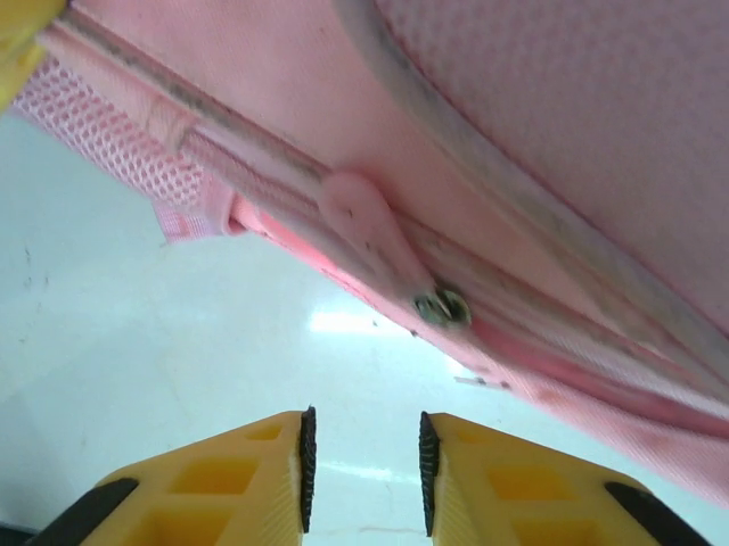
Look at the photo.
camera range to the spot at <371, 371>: 203 millimetres.
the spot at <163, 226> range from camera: 199 millimetres.
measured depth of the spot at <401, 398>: 204 millimetres.
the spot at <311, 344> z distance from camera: 207 millimetres.
